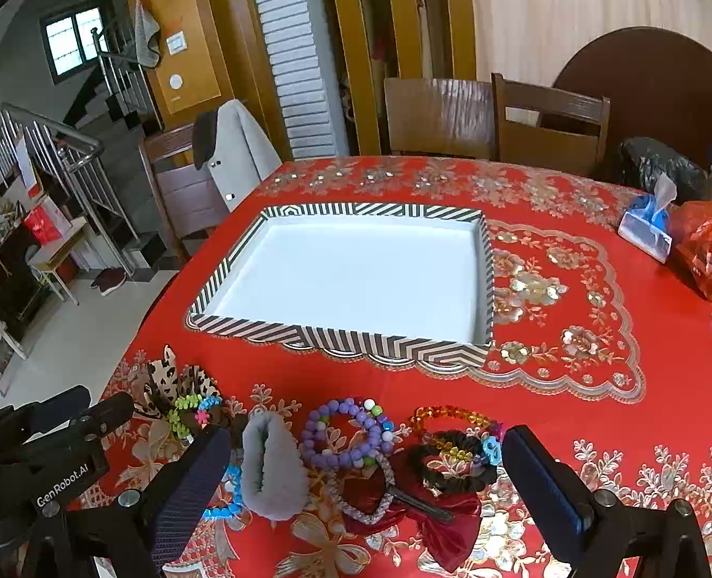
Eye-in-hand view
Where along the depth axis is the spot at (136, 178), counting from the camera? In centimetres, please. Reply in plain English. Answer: Depth: 206.6 cm.
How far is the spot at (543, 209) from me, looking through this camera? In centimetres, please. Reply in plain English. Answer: Maybe 47.7 cm.
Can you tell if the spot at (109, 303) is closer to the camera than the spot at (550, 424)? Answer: Nope.
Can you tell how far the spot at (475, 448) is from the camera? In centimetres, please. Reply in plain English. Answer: About 21.9 cm.
